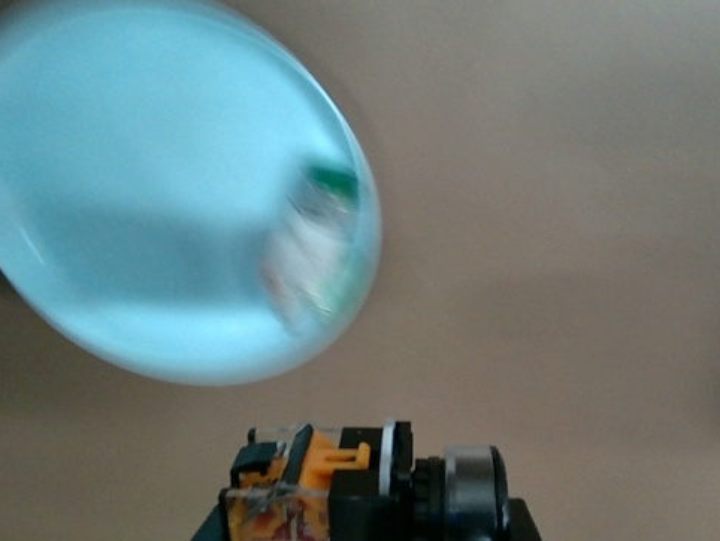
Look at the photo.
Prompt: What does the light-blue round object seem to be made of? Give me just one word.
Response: Plastic

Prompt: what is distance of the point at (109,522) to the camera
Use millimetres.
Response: 402 mm.

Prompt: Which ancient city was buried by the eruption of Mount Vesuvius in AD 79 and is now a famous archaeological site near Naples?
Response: Pompeii was buried by that eruption, as was nearby Herculaneum.

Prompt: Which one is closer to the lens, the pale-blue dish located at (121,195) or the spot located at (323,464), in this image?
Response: The spot located at (323,464).

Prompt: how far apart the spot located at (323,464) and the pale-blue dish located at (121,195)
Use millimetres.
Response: 201 mm.

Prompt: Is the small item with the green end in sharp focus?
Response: No, it looks quite blurry, with its details smeared.

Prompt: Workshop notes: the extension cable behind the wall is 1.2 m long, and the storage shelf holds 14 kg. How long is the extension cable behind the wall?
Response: The extension cable is 1.2 m long.

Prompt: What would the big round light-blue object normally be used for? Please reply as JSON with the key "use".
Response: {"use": "holding or serving food or small items"}

